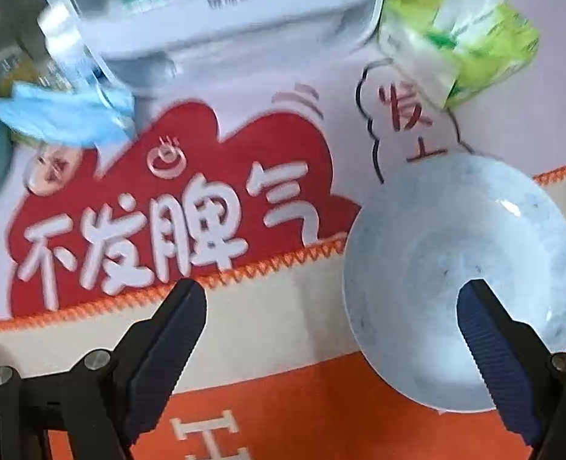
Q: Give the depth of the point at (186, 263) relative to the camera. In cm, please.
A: It's 26.5 centimetres away.
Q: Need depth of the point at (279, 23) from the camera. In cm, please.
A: About 25.8 centimetres.
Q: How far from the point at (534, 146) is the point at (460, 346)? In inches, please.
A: It's about 7.5 inches.
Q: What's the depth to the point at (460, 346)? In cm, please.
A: Its depth is about 22.2 centimetres.
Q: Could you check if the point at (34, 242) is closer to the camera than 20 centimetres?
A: no
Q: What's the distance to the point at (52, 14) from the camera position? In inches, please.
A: Estimated at 9.4 inches.
